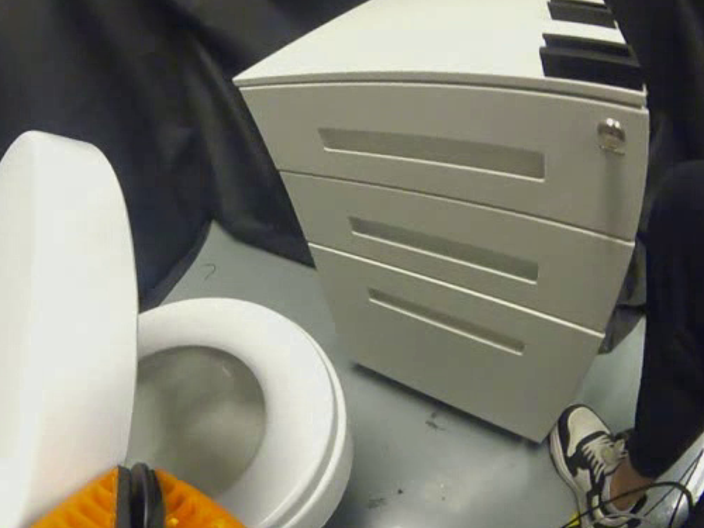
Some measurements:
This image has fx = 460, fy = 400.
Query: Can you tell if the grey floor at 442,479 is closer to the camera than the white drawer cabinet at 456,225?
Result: No
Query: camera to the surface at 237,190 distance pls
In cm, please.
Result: 108.4 centimetres
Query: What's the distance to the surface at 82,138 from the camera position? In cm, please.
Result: 83.9 centimetres
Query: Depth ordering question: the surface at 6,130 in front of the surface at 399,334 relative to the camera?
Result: No
